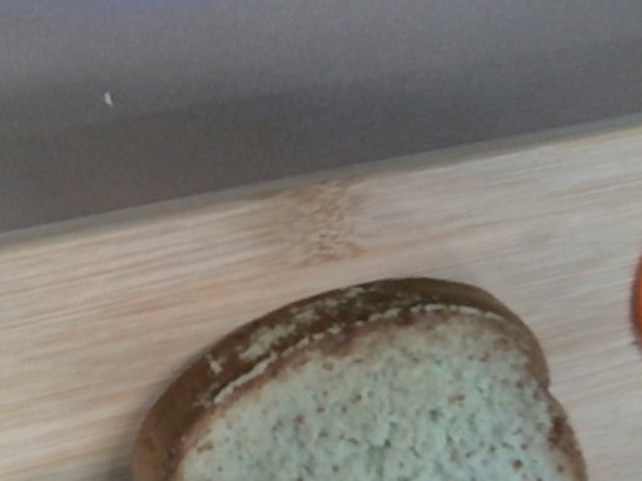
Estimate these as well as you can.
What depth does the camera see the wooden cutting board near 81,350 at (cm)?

From where the picture was taken, the wooden cutting board near 81,350 is about 14 cm away.

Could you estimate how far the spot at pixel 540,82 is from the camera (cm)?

The depth of the spot at pixel 540,82 is 18 cm.

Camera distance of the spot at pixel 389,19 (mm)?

The spot at pixel 389,19 has a depth from the camera of 165 mm.

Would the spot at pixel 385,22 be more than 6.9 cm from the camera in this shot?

Yes

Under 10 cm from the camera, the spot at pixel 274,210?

No

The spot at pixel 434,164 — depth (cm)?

The spot at pixel 434,164 is at a depth of 16 cm.

